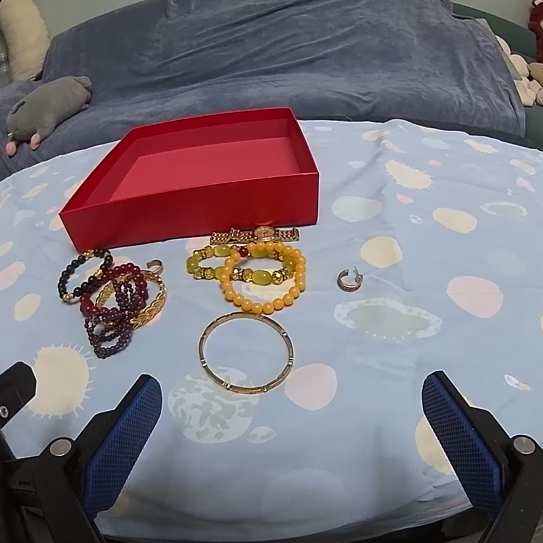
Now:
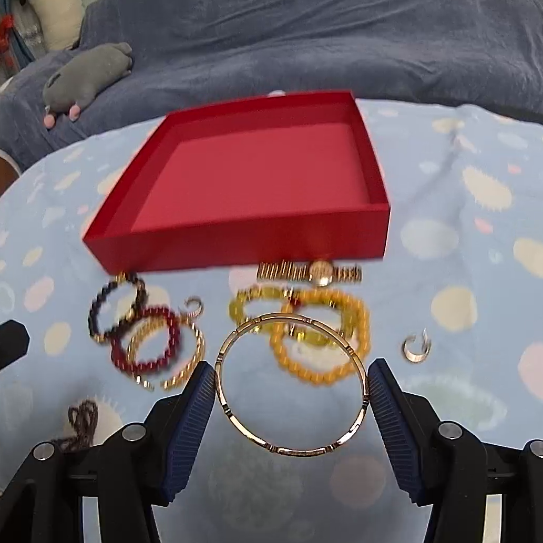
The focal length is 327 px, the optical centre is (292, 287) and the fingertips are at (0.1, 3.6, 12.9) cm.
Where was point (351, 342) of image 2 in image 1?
[291, 279]
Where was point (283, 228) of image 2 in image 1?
[231, 200]
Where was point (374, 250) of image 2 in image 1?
[309, 216]
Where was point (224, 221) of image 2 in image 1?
[183, 190]
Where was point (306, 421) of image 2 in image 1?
[256, 343]
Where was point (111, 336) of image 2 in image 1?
[80, 293]
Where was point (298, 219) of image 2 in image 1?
[243, 188]
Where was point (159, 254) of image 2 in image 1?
[125, 229]
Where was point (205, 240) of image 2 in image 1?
[167, 210]
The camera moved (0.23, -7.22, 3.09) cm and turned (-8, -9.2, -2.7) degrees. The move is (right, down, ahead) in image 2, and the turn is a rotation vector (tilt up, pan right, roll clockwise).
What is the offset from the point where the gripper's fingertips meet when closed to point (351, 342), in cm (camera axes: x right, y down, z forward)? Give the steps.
Match in image 1: (291, 279)
Lens distortion: small
With the camera's turn undone = (291, 279) rotated by (8, 9.2, 2.7) degrees = (346, 234)
Disparity in y = 234 - 342 = -108 px
Pixels from centre = 234 - 287 = -53 px
Depth = (focal length * move down - pixels from centre * move ahead) / disparity = (327 * (-7.22) - (-53) * 3.09) / (-108) = (-2360.94 - (-163.77)) / (-108) = -2197.17 / (-108) = 20.3 cm
Right of the camera = (x - centre x) * depth / focal length = (351 - 292) * 20.3 / 327 = 3.7 cm
Down from the camera = (y - centre y) * depth / focal length = (342 - 287) * 20.3 / 327 = 3.4 cm
From the fingertips = (right, down, depth) - fingertips = (3.7, 3.4, 20.3) - (0.1, 3.6, 12.9) = (3.6, -0.2, 7.4) cm
Would closing now pinch that exact spot? no
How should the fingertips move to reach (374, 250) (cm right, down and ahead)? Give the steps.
Match in image 1: (309, 216)
Lens distortion: small
With the camera's turn undone = (309, 216) rotated by (8, 9.2, 2.7) degrees = (369, 166)
Disparity in y = 166 - 250 = -84 px
Pixels from centre = 166 - 287 = -121 px
Depth = (focal length * move down - pixels from centre * move ahead) / disparity = (327 * (-7.22) - (-121) * 3.09) / (-84) = (-2360.94 - (-373.89)) / (-84) = -1987.05 / (-84) = 23.7 cm
Right of the camera ~ 6.1 cm
Down from the camera ~ -2.8 cm
From the fingertips = (right, down, depth) - fingertips = (6.1, -2.8, 23.7) - (0.1, 3.6, 12.9) = (6.0, -6.4, 10.8) cm
Would closing now pinch that exact spot? no
